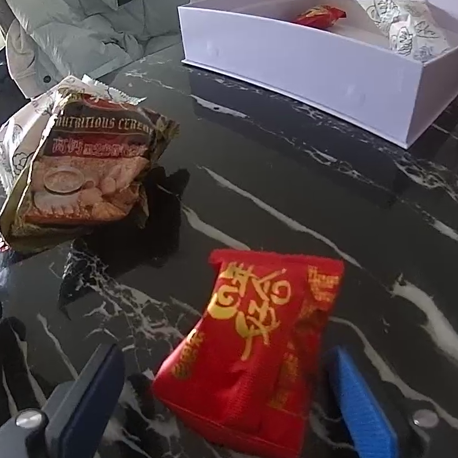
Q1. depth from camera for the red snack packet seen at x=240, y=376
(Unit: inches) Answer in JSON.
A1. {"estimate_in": 4.2}

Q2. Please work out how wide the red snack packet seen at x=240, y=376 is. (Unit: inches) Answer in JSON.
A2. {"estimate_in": 1.7}

